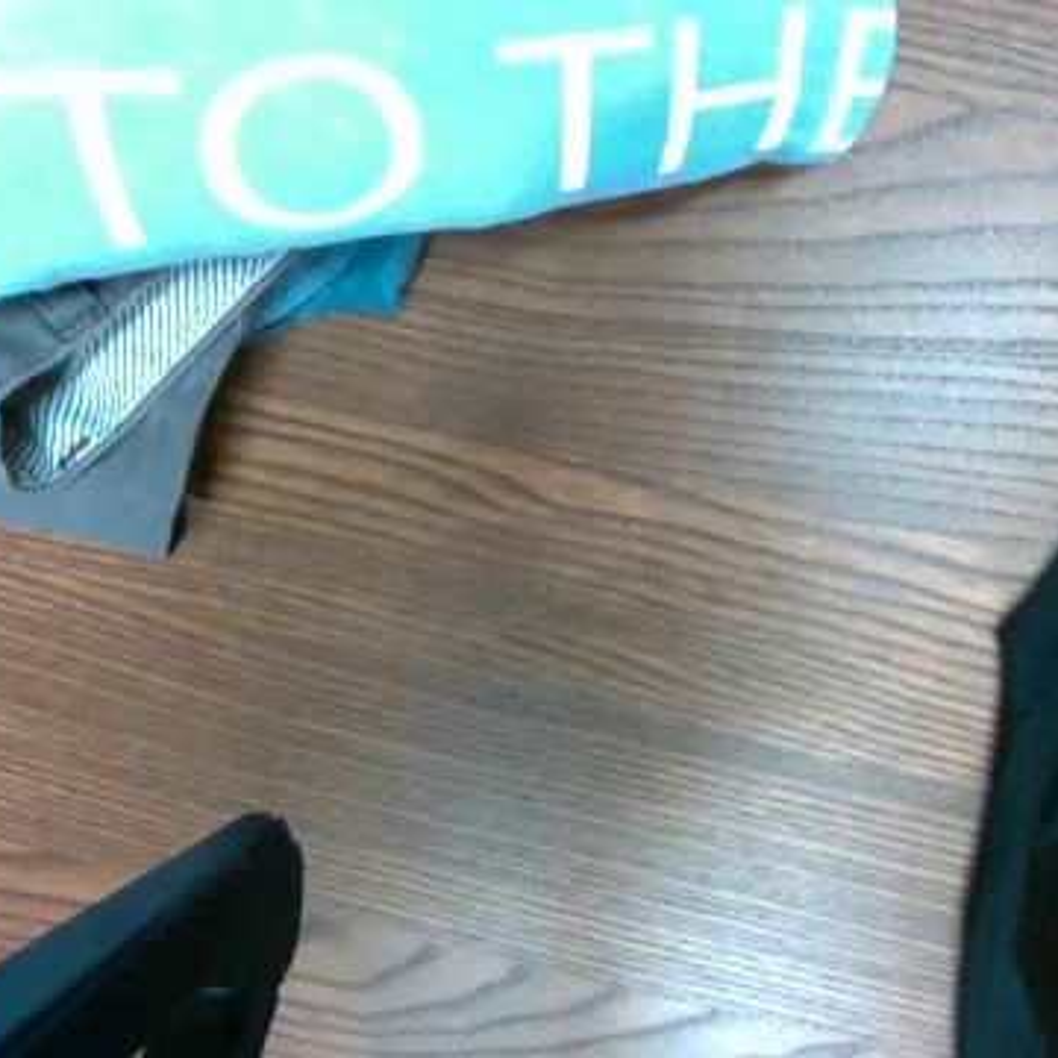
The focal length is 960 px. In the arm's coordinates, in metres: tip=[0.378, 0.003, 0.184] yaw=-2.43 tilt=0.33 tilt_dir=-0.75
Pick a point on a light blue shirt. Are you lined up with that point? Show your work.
Light blue shirt: at (312, 119)
Going straight down, the gripper lands at: (688, 563)
Offset right in the image ~ -0.068 m
Offset up in the image ~ 0.098 m
Image right, in the arm's axes = (cos(yaw), sin(yaw)) = (cos(-2.43), sin(-2.43)) = (-0.757, -0.653)
Image up, in the arm's axes = (-sin(yaw), cos(yaw)) = (0.653, -0.757)
Move = offset right * image right + offset up * image up = -0.068 * (-0.757, -0.653) + 0.098 * (0.653, -0.757) = (0.115, -0.030) m
Goal = tip + move = (0.378, 0.003) + (0.115, -0.030) = (0.493, -0.027) m
Length of the move = sqrt(0.115**2 + (-0.030)**2) = 0.119 m
Lined up (within 0.02 m)? 0.119 >= 0.02, so no
